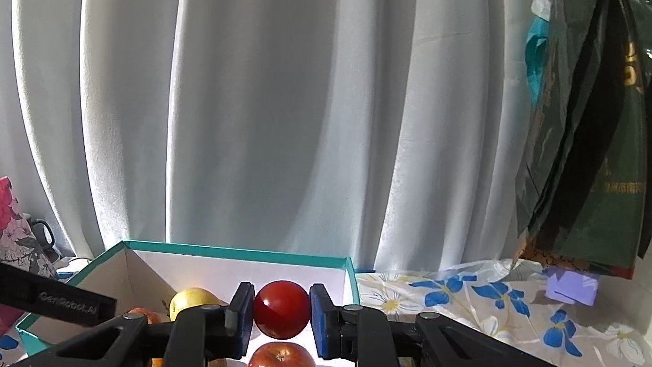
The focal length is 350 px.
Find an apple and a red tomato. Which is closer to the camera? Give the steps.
Apple: at (279, 365), depth: about 29.4 cm
Red tomato: at (281, 307), depth: about 12.9 cm
Comparison: 12.9 < 29.4
Closer: red tomato
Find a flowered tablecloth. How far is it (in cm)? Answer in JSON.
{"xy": [510, 315], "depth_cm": 42.0}
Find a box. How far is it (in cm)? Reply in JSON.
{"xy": [353, 282], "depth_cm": 34.2}
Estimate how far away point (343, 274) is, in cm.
38.6
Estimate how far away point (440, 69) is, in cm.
44.0
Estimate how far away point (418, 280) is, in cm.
52.3
